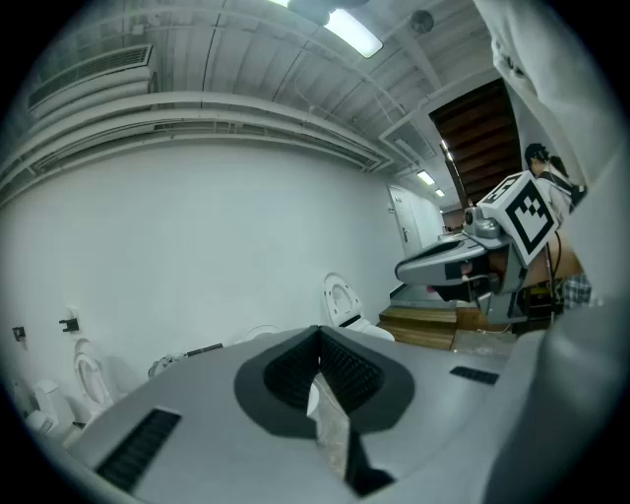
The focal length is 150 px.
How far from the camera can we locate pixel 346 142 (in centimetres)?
161.2

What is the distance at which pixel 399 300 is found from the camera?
2061 millimetres

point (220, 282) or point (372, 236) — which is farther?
point (372, 236)

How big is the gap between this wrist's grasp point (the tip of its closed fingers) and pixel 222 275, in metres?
1.180

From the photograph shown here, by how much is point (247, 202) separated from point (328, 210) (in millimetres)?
920

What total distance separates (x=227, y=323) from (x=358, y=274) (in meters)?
1.517

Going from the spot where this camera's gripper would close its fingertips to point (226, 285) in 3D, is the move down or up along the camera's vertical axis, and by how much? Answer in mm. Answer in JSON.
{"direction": "down", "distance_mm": 207}

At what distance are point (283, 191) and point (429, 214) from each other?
529.8cm

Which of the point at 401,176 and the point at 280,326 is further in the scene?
the point at 401,176

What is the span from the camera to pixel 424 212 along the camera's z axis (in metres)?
4.042

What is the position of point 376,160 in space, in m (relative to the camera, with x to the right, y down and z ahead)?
(1.012, -1.518, 2.125)

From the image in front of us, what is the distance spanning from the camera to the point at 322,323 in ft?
4.695

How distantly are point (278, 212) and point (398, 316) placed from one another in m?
1.952

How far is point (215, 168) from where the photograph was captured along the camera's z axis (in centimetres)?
109.3

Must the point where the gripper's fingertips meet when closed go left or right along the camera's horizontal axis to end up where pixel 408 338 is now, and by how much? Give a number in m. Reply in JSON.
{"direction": "right", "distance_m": 1.035}

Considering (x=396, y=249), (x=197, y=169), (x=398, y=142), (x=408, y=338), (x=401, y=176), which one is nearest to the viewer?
(x=197, y=169)

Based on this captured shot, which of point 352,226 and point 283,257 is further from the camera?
point 352,226

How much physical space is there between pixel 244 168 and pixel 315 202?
32.68 inches

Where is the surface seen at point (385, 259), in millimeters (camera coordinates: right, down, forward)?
(1120, 110, 2241)

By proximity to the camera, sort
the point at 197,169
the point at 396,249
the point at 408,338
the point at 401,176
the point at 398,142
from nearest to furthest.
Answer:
the point at 197,169 < the point at 408,338 < the point at 398,142 < the point at 396,249 < the point at 401,176

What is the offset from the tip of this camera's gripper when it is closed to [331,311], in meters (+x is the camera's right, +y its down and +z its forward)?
(0.135, 0.478, 1.166)

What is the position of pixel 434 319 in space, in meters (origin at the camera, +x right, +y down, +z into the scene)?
(1.383, 0.778, 1.361)

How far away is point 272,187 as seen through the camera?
138.1cm

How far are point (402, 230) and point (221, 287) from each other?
313.1 cm

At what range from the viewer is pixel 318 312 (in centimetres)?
143.3

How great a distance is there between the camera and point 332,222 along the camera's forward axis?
1735 millimetres

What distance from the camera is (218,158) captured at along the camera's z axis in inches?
43.88
